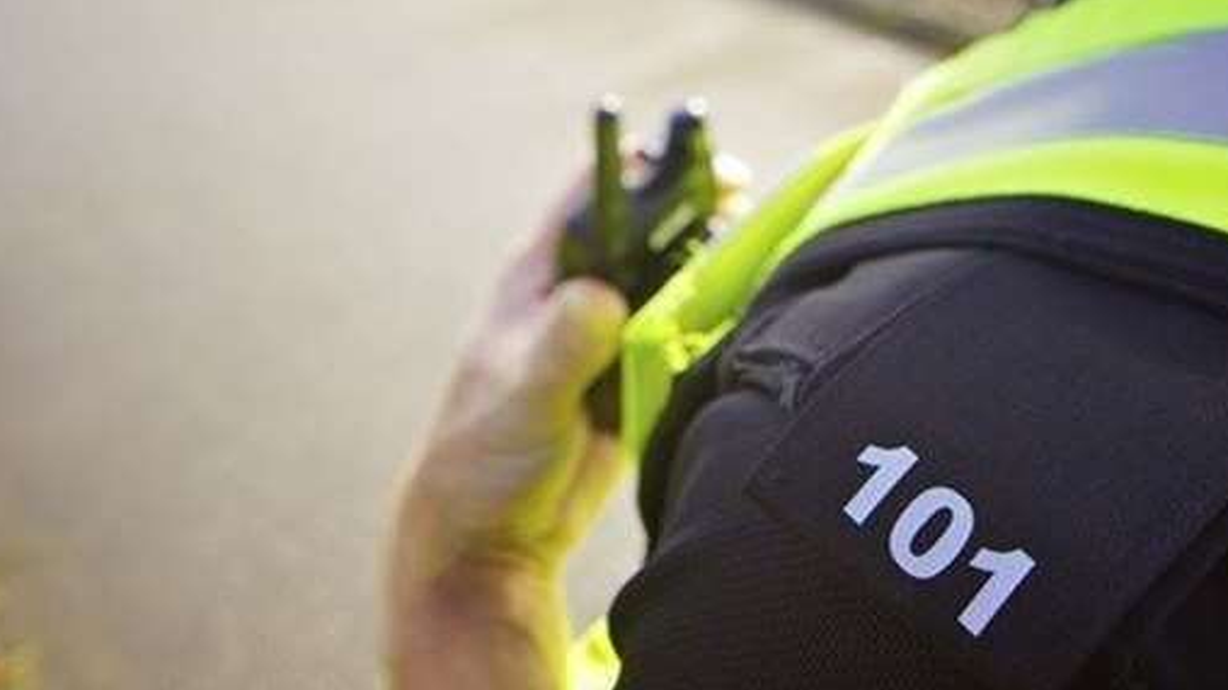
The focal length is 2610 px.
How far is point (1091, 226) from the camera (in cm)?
71.8
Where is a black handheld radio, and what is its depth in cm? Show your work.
Position in the image: (640, 221)
Edges: (587, 410), (686, 102)
Apparent size = √((686 − 587)² + (410 − 102)²) = 324 px
Actual size ≈ 11.8 cm
Depth = focal length × actual size / apparent size = 2610 × 11.8 / 324 = 95.1 cm
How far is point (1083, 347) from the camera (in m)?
0.699
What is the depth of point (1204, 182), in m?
0.719
